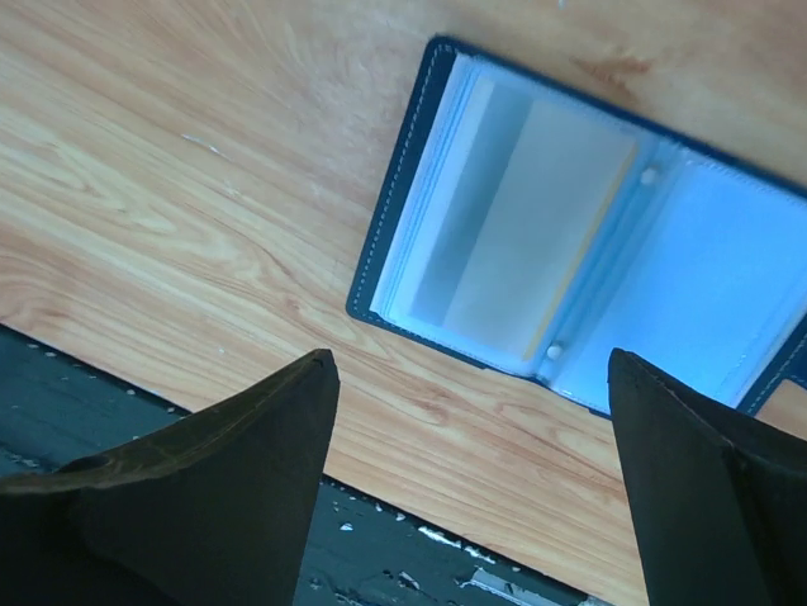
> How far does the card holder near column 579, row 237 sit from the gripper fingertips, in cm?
around 6.4 cm
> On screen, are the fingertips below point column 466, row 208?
yes
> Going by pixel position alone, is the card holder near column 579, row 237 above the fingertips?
yes
